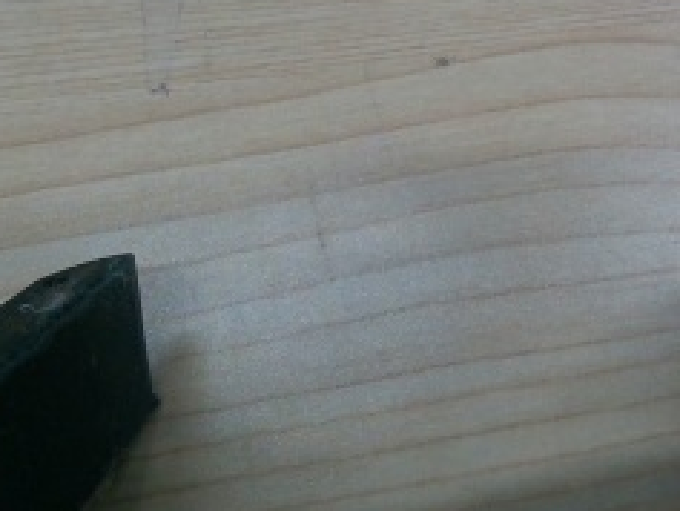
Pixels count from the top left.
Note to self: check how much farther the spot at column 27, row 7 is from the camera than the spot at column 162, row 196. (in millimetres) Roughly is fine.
22 millimeters

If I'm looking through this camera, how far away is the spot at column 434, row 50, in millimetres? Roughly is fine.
124 millimeters

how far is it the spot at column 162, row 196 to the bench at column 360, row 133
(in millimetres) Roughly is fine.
37 millimeters

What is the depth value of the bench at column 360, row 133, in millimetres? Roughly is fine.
116 millimeters

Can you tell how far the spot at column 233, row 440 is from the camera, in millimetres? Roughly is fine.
94 millimeters

